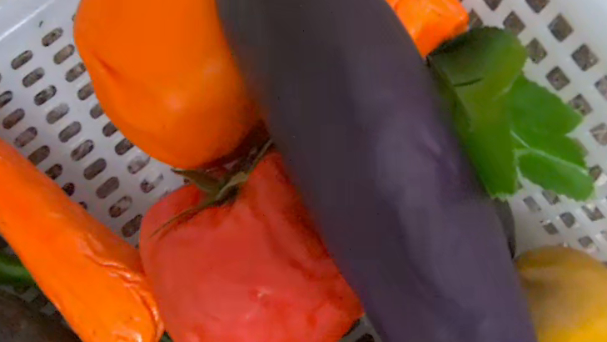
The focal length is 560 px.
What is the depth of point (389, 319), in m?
0.14
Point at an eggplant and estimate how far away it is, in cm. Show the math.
Location: (323, 49)
Endpoints: (362, 302), (503, 233)
Size in the image = sqrt((503 - 362)^2 + (302 - 233)^2) = 157 px
True size: about 3.9 cm
Distance from the camera = focal length * true size / size in the image = 560 * 3.9 / 157 = 13.9 cm
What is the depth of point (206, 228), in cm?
16.9
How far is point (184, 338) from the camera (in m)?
0.17
